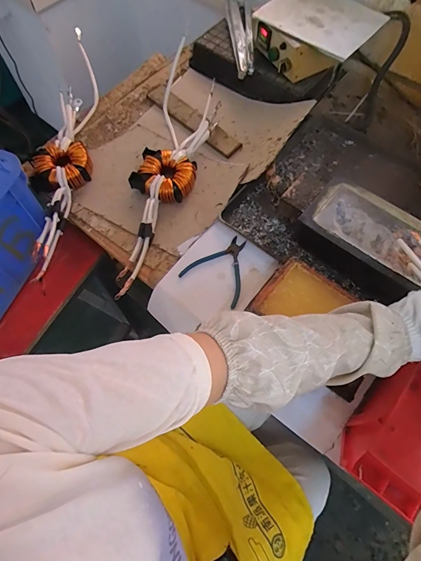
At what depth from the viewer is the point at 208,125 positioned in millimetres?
791

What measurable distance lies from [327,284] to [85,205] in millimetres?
550

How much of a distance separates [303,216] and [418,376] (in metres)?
0.312

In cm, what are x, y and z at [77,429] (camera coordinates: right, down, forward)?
(-8.4, 9.5, 21.7)

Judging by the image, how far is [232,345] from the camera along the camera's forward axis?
1.009 feet

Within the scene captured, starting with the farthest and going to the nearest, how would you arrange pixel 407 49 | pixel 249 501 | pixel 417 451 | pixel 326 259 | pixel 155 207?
1. pixel 407 49
2. pixel 155 207
3. pixel 326 259
4. pixel 249 501
5. pixel 417 451

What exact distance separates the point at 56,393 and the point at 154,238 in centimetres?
54.1

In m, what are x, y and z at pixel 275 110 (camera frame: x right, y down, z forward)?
(0.161, -0.423, 0.837)

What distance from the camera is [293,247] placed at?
68.5cm

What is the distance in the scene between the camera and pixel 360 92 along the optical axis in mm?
909

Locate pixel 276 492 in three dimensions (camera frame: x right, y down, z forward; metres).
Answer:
(0.110, 0.352, 0.564)

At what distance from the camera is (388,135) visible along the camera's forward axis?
2.735 feet

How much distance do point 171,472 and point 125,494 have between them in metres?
0.314

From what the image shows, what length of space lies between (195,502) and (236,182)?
0.604 m

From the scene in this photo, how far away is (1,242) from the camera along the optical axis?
2.158 ft

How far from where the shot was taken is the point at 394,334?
15.09 inches

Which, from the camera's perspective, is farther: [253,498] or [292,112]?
[292,112]

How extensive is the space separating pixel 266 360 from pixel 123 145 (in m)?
0.728

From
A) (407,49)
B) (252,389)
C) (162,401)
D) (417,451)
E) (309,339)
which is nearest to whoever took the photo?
(162,401)

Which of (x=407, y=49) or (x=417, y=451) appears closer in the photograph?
(x=417, y=451)

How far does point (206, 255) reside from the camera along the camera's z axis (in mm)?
679

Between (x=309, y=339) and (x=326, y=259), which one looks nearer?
(x=309, y=339)

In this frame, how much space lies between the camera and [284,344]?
0.327 metres
